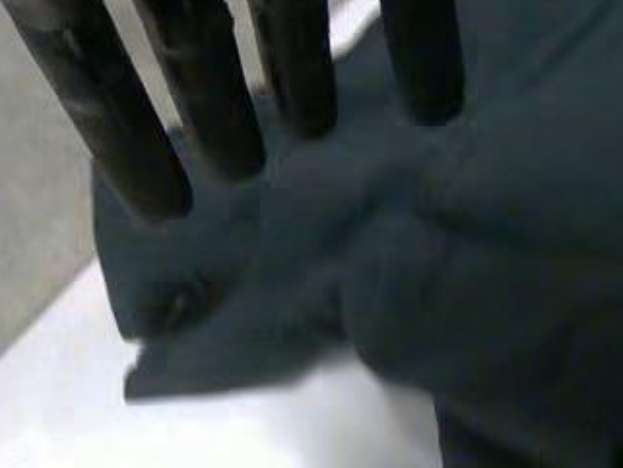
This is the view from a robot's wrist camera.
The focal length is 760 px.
<question>is the point at (14,187) closer than 120cm to the camera</question>
<answer>yep</answer>
<question>How far is the point at (0,381) from me, looking through this camera in cm?</question>
<answer>57.1cm</answer>
<question>How far off is the point at (33,162) from whoever took this picture in cm?</question>
<answer>61.0cm</answer>
<question>what depth is the point at (43,245) at
Answer in cm.</question>
<answer>61.9cm</answer>
<question>The point at (63,154) is how far from the camera in cm?</question>
<answer>61.8cm</answer>
<question>Which object lies further away from the lens, the point at (39,426) or the point at (117,449)?</question>
<answer>the point at (39,426)</answer>
